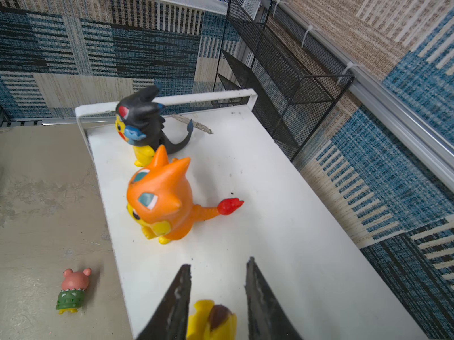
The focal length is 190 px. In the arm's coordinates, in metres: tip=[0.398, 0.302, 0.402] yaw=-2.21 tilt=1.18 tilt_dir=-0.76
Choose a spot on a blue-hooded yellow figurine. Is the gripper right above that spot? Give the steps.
Blue-hooded yellow figurine: at (140, 121)
Going straight down, the gripper lands at: (196, 294)
Error right in the picture ≈ -0.058 m
Error up in the picture ≈ 0.090 m
Picture right, in the arm's axes = (cos(yaw), sin(yaw)) = (cos(-2.21), sin(-2.21)) = (-0.597, -0.803)
Picture up, in the arm's axes = (-sin(yaw), cos(yaw)) = (0.803, -0.597)
Move = error right * picture right + error up * picture up = -0.058 * (-0.597, -0.803) + 0.090 * (0.803, -0.597) = (0.107, -0.007) m
Target = tip + move = (0.398, 0.302) + (0.107, -0.007) = (0.505, 0.295) m
Distance to move = sqrt(0.107^2 + (-0.007)^2) = 0.107 m
Lined up (within 0.02 m)? 0.107 >= 0.02, so no
